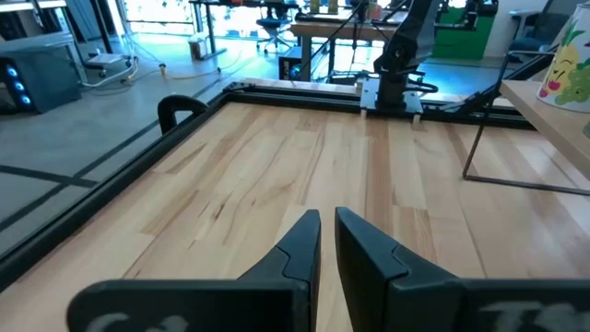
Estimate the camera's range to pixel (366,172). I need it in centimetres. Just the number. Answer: 45.5
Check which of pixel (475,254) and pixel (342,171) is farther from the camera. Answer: pixel (342,171)
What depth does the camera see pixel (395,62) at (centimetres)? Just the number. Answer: 57.1
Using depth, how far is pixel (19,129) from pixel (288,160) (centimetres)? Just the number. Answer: 295.6
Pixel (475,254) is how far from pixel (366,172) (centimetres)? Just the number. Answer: 18.2
